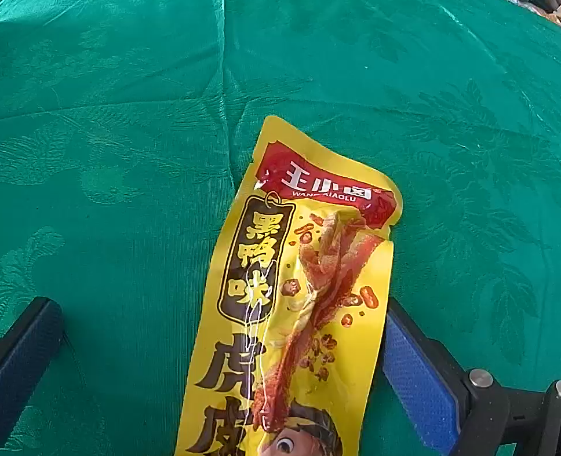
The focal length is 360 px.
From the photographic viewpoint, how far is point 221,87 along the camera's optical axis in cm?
17.3

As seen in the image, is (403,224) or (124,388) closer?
(124,388)

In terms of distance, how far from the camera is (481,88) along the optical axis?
221 millimetres

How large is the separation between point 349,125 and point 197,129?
0.075 m

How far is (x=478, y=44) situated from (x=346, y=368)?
317mm

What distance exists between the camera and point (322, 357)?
0.336ft

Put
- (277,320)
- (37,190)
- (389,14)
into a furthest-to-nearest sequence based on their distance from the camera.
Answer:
(389,14) → (37,190) → (277,320)

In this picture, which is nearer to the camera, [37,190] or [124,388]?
[124,388]

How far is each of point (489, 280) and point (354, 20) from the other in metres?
0.214

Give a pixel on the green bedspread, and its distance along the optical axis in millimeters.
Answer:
(121, 79), 168 millimeters

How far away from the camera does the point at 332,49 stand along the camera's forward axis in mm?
211

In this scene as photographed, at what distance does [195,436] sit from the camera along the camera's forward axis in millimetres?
88

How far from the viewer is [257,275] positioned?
11.3 centimetres

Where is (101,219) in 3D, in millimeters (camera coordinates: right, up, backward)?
(-67, 2, -123)

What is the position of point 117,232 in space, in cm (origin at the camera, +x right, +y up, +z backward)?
(-6.0, -0.2, -12.1)

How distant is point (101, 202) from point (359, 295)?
0.333 feet

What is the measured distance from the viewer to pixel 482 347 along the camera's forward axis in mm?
120

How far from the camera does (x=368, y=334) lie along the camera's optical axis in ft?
0.349
